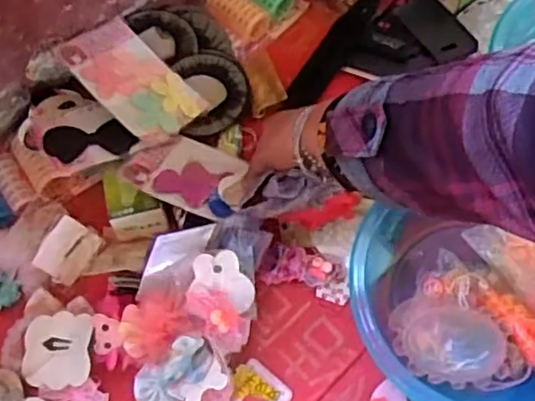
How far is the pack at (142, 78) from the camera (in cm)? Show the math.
Edges: (82, 33), (181, 130)
Actual size: about 14.3 cm
Size in pixels = sqrt((181 - 82)^2 + (130 - 33)^2) = 139 px
Focal length: about 630 px
Distance from the camera = focal length * actual size / size in pixels = 630 * 14.3 / 139 = 64.8 cm
